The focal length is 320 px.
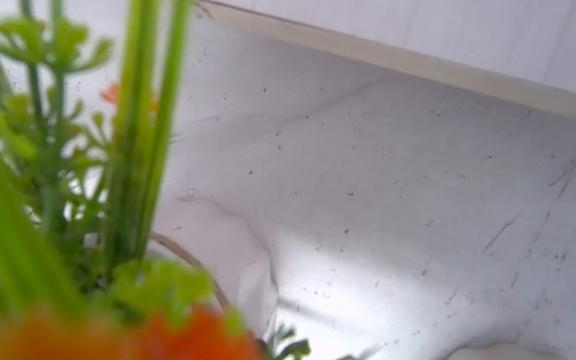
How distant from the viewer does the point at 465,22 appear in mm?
94

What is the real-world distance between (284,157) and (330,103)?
0.033 m

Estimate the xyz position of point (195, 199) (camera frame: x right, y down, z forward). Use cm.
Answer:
(-5.0, 1.0, 16.2)

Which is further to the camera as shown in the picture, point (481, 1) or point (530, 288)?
point (530, 288)

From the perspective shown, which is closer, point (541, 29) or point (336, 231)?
point (541, 29)

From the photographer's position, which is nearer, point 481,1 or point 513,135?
point 481,1

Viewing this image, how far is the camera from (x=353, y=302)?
162 mm

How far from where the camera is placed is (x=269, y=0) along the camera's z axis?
0.096 m

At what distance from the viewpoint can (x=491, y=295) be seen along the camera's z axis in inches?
6.31

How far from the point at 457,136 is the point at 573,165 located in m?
0.046

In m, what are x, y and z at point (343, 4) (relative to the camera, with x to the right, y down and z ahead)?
(0.015, -0.047, 0.095)

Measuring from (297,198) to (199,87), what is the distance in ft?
0.241

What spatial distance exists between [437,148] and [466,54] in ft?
0.226

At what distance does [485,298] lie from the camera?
0.160m

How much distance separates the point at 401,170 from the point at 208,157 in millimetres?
93

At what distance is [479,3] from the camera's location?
0.093 m

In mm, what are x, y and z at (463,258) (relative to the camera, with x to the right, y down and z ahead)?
(77, 33, 160)

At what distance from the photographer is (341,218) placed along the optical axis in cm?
16.0

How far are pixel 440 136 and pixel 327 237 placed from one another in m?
0.066

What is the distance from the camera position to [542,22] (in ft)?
0.305

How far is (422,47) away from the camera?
9.5 centimetres
